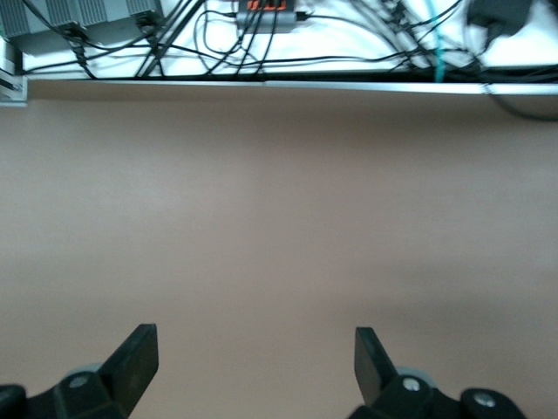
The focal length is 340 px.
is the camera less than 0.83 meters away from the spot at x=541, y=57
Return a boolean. true
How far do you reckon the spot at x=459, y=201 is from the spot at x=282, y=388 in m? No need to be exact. 0.42 meters
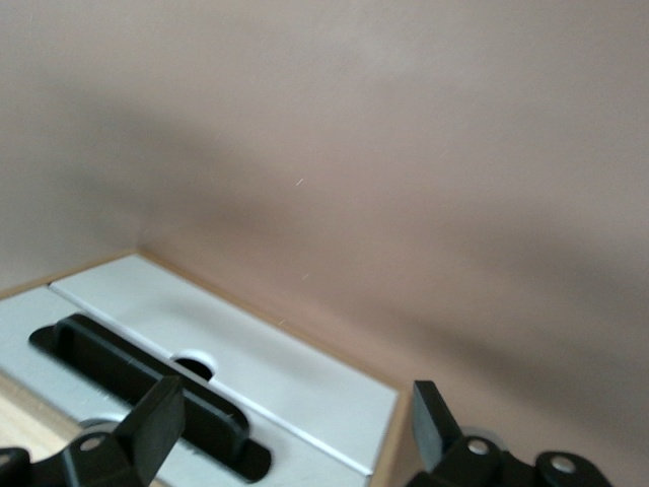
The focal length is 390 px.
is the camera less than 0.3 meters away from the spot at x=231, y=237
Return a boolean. false
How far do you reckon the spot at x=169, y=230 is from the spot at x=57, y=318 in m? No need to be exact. 0.14 meters
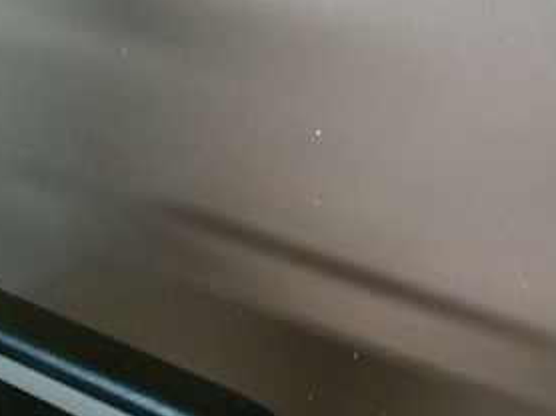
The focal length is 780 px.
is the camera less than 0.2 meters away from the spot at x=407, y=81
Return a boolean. false
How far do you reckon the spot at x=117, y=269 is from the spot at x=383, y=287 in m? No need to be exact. 0.13 meters
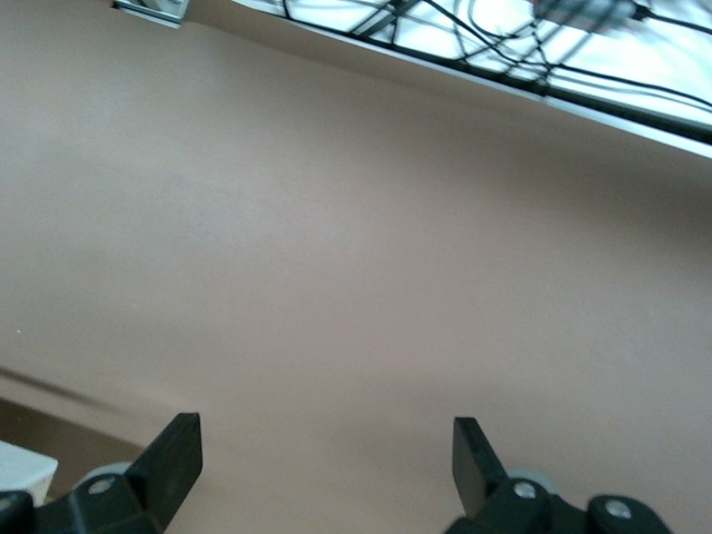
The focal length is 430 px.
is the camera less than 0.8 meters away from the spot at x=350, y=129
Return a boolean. true
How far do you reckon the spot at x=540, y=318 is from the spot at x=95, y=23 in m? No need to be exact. 0.58 meters
